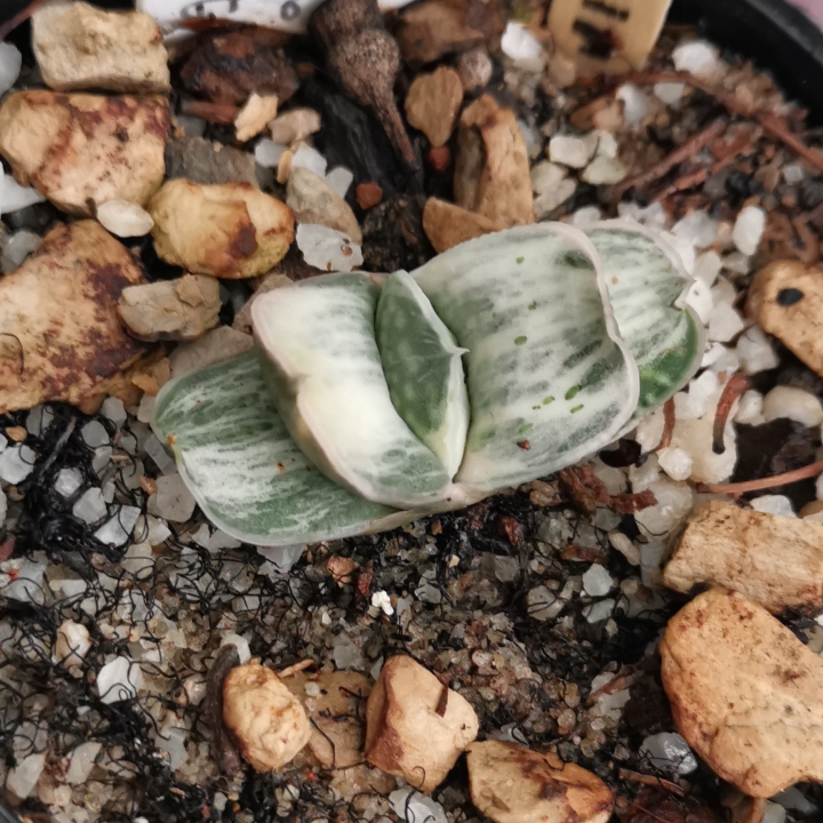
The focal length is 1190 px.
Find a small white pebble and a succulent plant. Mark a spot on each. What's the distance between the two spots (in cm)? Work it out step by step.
Small white pebble: at (792, 406), depth ≈ 11.7 cm
Succulent plant: at (409, 396), depth ≈ 9.1 cm
Gap across the image ≈ 3.8 cm
Depth gap = 11.7 - 9.1 = 2.6 cm
Total distance = √(gap across the image² + depth gap²) = √(3.8² + 2.6²) = 4.6 cm
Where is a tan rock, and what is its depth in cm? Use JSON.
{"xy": [220, 228], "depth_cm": 10.7}
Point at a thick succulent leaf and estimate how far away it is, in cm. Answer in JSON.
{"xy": [532, 351], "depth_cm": 9.0}
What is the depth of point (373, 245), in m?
0.116
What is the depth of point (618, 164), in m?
0.121
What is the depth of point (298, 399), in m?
0.087
